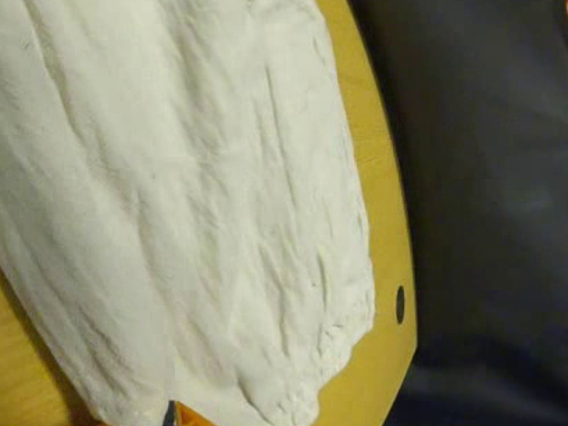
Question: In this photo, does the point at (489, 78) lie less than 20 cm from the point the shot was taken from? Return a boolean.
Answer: False

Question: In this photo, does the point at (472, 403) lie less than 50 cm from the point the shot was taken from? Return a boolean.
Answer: False

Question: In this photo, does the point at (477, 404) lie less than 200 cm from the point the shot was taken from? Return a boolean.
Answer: True

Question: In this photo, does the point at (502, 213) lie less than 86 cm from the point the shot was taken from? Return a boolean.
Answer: True

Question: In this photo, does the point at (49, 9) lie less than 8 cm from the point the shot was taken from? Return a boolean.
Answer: False

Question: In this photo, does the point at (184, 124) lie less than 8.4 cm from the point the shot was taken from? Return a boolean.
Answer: False

